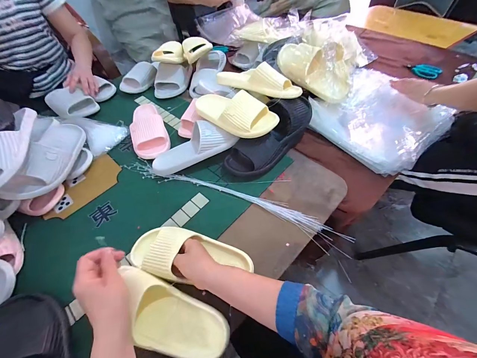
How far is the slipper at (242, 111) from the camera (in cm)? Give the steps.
Edge pixels: (203, 95), (269, 132)
Actual size parallel to the image plane ≈ 19.4 cm
Size in the image = √((269 − 203)² + (132 − 95)²) = 76 px
Focal length ≈ 220 px
Depth = focal length × actual size / size in the image = 220 × 19.4 / 76 = 56.2 cm
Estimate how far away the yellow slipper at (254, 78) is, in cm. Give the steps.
Edge pixels: (218, 72), (302, 93)
Actual size parallel to the image plane ≈ 23.3 cm
Size in the image = √((302 − 218)² + (93 − 72)²) = 87 px
Depth = focal length × actual size / size in the image = 220 × 23.3 / 87 = 58.9 cm
